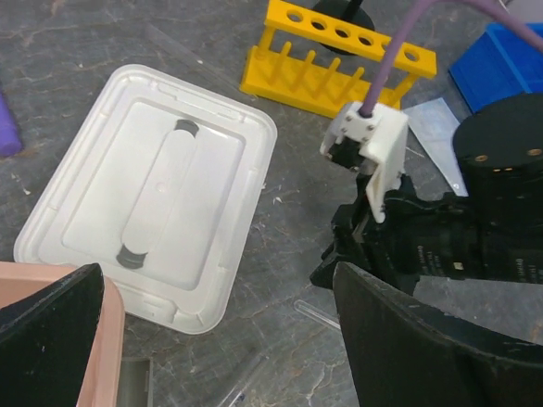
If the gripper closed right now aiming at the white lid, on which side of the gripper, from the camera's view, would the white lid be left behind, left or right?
left
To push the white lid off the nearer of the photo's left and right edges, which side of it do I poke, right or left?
right
